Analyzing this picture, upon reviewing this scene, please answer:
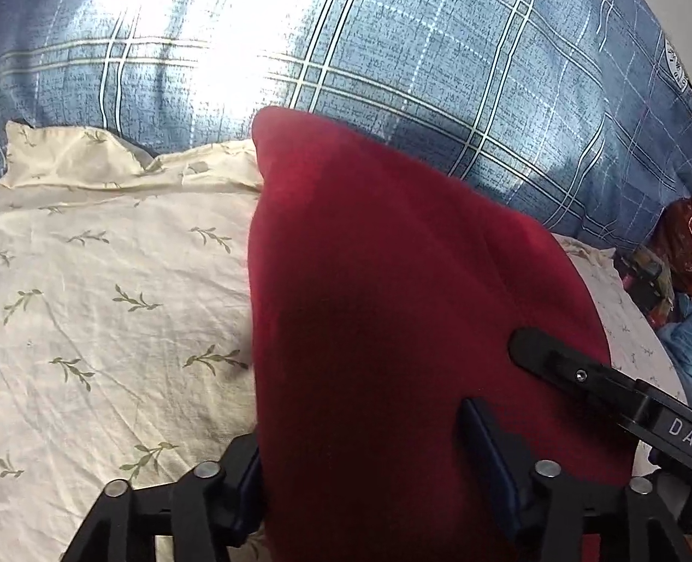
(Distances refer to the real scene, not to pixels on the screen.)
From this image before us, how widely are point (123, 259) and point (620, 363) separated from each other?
0.42 metres

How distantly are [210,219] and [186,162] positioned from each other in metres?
0.05

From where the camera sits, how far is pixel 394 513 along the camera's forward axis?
0.07m

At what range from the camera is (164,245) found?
17.6 cm

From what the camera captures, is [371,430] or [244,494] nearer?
[244,494]

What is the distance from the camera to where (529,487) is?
0.195ft

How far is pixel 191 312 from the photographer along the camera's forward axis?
0.15m

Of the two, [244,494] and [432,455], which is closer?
[244,494]

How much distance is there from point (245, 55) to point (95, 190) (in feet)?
0.42

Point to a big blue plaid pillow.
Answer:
(373, 53)

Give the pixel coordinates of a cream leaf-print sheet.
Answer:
(78, 326)

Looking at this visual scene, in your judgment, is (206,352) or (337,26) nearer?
(206,352)

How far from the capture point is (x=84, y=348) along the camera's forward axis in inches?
4.85

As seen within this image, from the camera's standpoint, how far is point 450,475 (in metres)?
0.09

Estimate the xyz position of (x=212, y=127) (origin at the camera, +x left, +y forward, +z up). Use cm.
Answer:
(8.6, 18.8, 9.9)

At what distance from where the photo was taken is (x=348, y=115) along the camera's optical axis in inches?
8.25

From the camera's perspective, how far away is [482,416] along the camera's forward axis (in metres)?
0.09

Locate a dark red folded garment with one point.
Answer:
[390,337]

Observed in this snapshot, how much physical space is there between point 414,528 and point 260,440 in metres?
0.05

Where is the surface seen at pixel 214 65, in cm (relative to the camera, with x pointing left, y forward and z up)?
(8.4, 16.8, 13.6)
